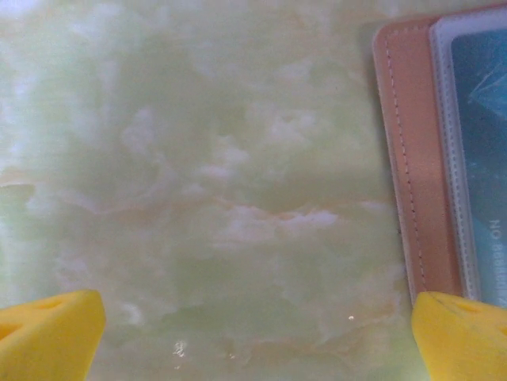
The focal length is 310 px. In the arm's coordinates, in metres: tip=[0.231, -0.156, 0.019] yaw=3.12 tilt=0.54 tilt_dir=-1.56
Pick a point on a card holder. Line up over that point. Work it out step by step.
Card holder: pixel (412, 159)
Spot straight below the gripper: (257, 281)
Gap right in the picture ≈ 0.049 m
Gap up in the picture ≈ 0.040 m
Picture right, in the arm's axes = (cos(yaw), sin(yaw)) = (cos(3.12), sin(3.12)) = (-1.000, 0.022)
Picture up, in the arm's axes = (-sin(yaw), cos(yaw)) = (-0.022, -1.000)
Move = gap right · picture right + gap up · picture up = 0.049 · (-1.000, 0.022) + 0.040 · (-0.022, -1.000) = (-0.050, -0.039) m
Goal = tip + move = (0.231, -0.156) + (-0.050, -0.039) = (0.181, -0.195) m
Distance to move = √((-0.050)² + (-0.039)²) = 0.063 m
Lined up already (within 0.02 m)? 0.063 ≥ 0.02, so no
